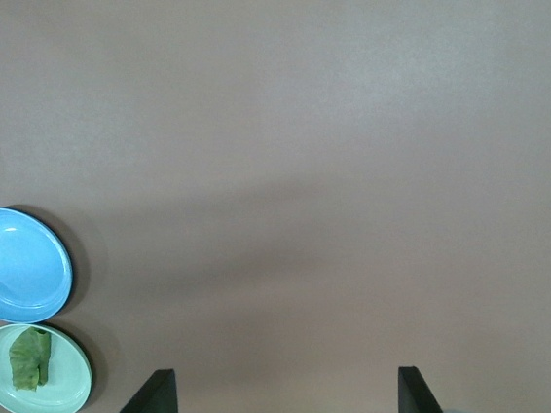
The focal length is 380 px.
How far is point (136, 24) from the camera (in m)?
0.516
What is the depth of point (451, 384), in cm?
66.1
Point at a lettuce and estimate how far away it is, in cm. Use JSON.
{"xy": [29, 357], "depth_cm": 65.0}
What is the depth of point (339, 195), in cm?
57.3
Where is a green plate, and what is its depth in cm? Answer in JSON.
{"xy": [68, 389], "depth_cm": 67.7}
